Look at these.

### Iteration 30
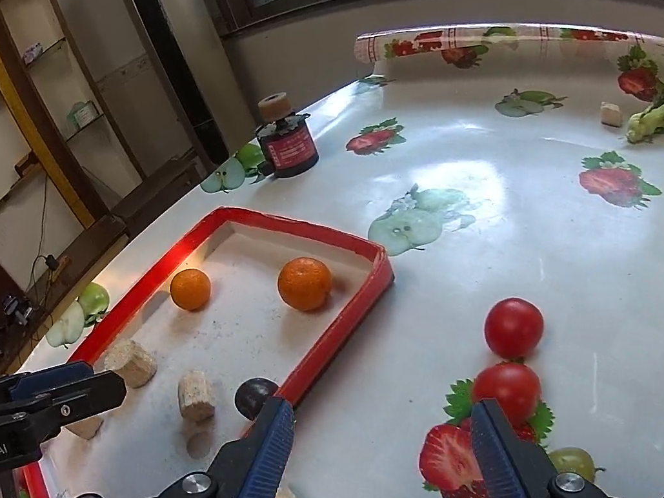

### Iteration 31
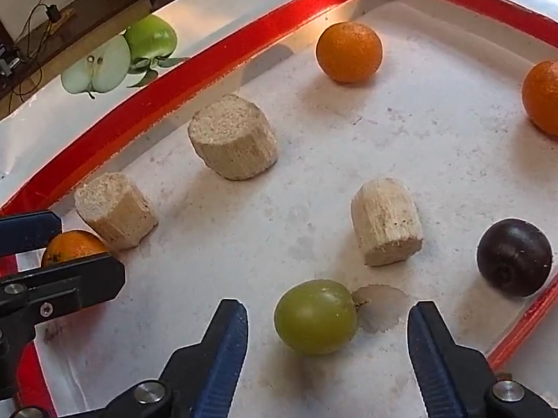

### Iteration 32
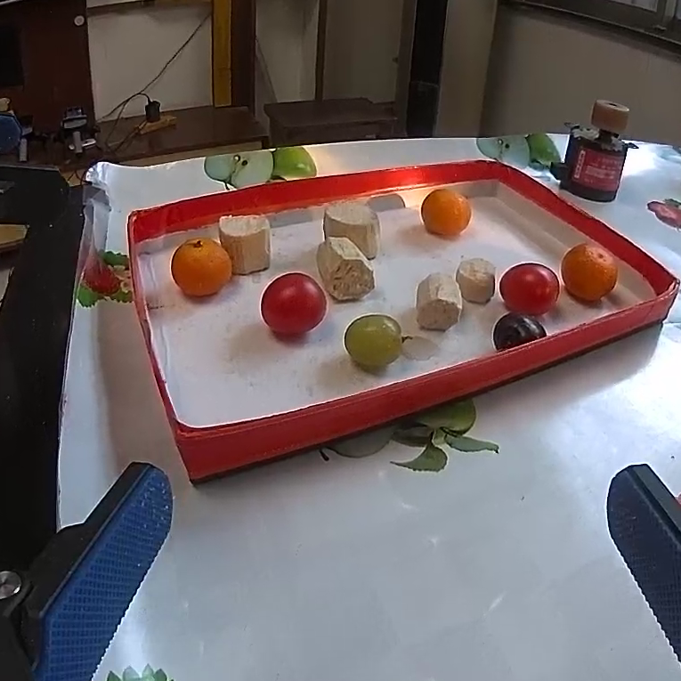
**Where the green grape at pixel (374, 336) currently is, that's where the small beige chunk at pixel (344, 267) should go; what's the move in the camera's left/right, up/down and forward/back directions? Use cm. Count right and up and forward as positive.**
[1.7, -3.6, -4.4]

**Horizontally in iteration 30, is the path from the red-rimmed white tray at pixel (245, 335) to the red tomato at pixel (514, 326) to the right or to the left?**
right

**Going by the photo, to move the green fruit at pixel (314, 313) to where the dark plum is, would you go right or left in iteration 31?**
right

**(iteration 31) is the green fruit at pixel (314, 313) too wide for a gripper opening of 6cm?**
No.

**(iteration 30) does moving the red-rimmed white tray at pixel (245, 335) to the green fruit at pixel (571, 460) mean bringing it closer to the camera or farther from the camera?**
closer

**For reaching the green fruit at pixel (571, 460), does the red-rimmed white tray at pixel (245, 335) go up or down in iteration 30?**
down

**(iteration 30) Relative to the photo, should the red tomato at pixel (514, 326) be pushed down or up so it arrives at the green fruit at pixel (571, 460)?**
down

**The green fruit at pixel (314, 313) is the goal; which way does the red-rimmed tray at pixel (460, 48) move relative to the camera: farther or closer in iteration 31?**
closer

